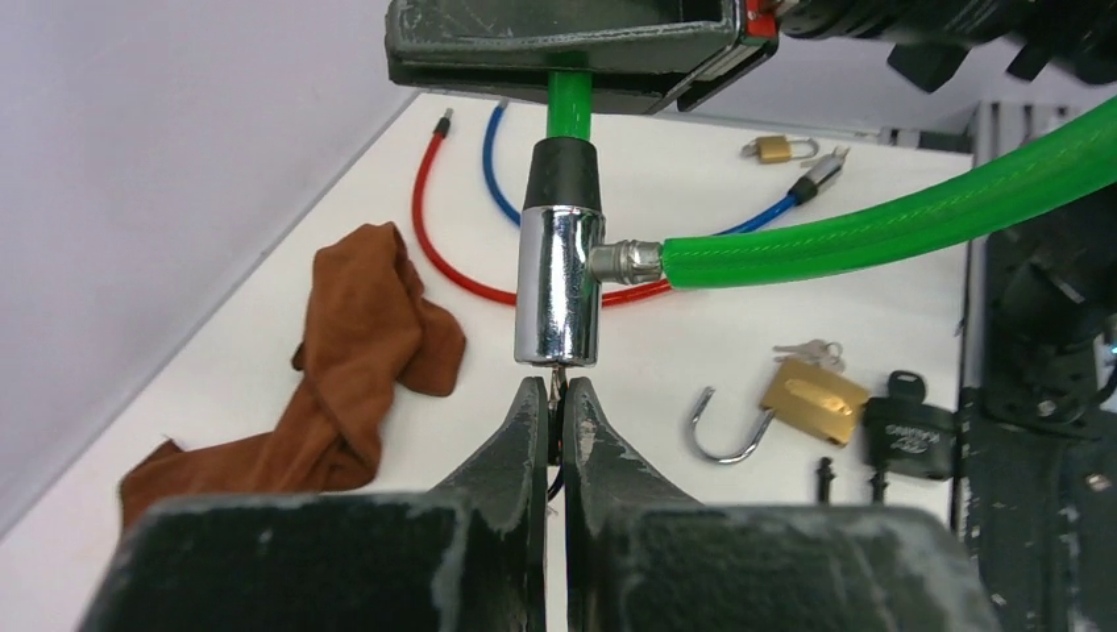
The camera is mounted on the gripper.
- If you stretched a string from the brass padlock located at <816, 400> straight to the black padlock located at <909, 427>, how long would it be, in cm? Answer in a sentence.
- From the brass padlock located at <816, 400> to the black padlock located at <909, 427> it is 6.3 cm.
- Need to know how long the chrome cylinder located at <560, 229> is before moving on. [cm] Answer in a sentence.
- The estimated length of the chrome cylinder located at <560, 229> is 3.8 cm.
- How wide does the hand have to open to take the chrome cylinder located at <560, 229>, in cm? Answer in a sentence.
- Width-wise, the chrome cylinder located at <560, 229> comes in at 2.0 cm.
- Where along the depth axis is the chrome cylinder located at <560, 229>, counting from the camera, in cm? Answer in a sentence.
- The camera's distance to the chrome cylinder located at <560, 229> comes out to 13.7 cm.
